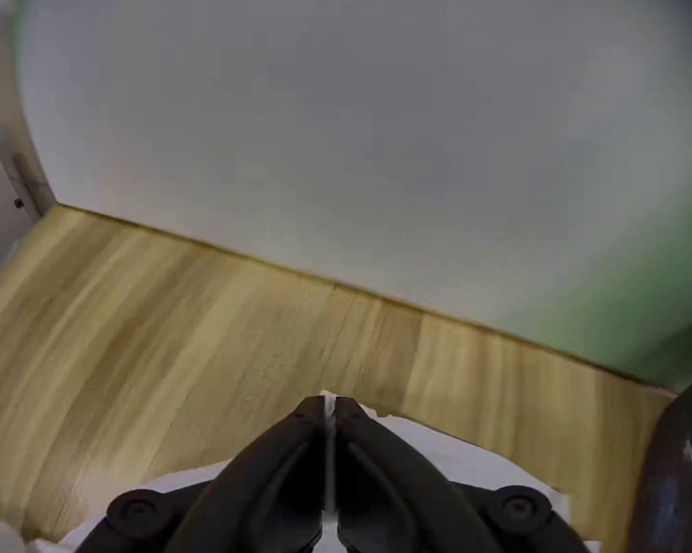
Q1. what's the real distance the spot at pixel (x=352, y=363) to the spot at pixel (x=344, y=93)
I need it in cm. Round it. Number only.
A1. 17

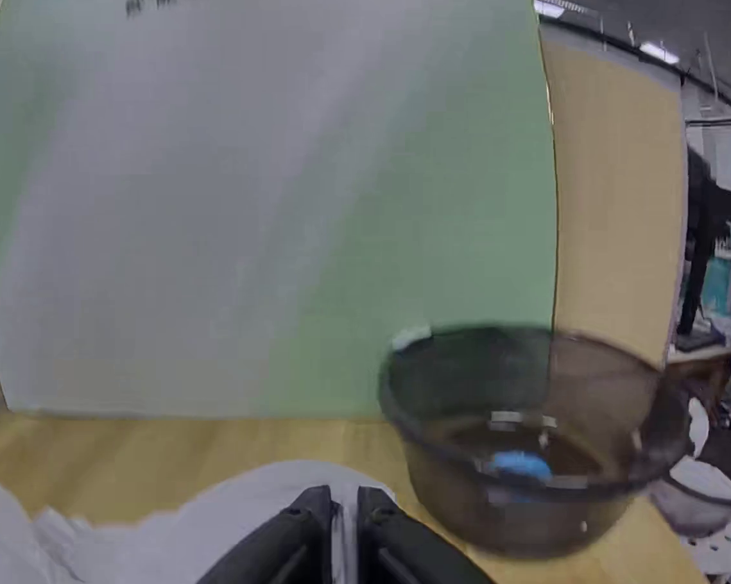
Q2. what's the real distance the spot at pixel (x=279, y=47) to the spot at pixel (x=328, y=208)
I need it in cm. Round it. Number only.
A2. 27

